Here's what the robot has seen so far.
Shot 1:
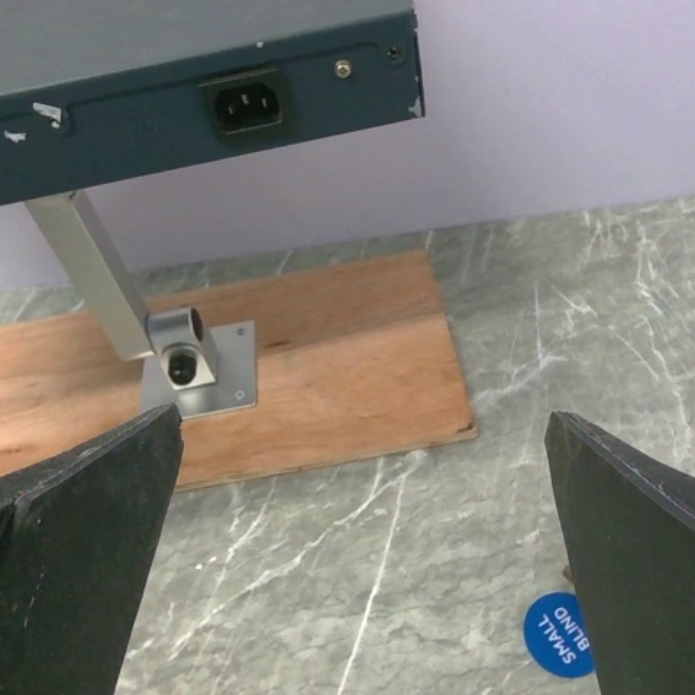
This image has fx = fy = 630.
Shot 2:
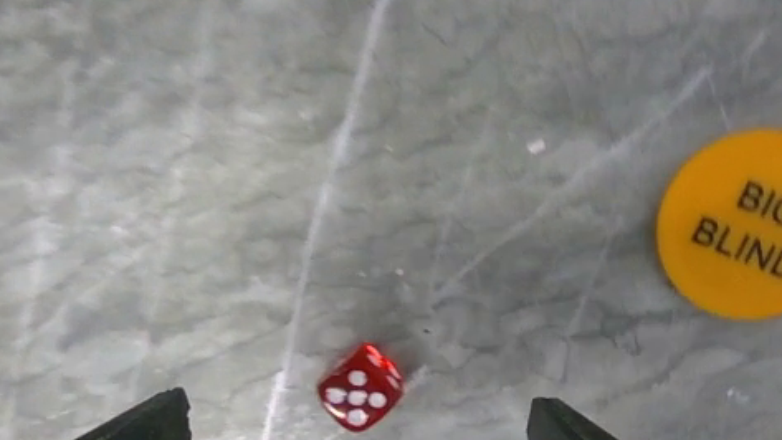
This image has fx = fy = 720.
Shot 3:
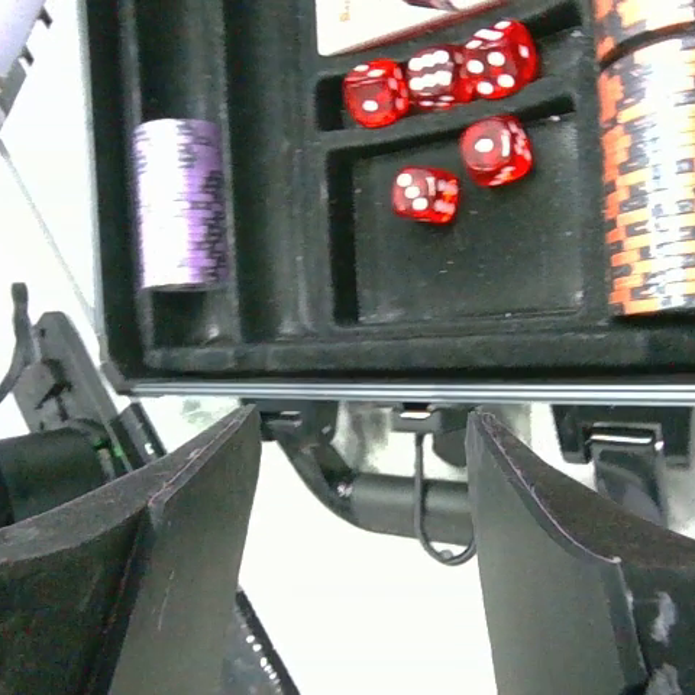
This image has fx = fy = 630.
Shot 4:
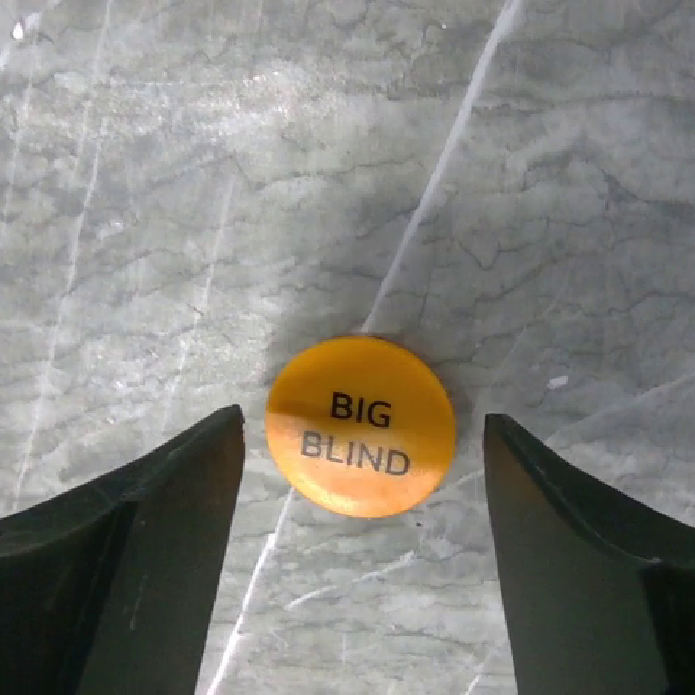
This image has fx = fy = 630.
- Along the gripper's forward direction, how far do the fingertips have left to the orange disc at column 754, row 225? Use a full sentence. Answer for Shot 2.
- The forward offset of the orange disc at column 754, row 225 from the gripper's fingertips along the approach axis is 2.2 in.
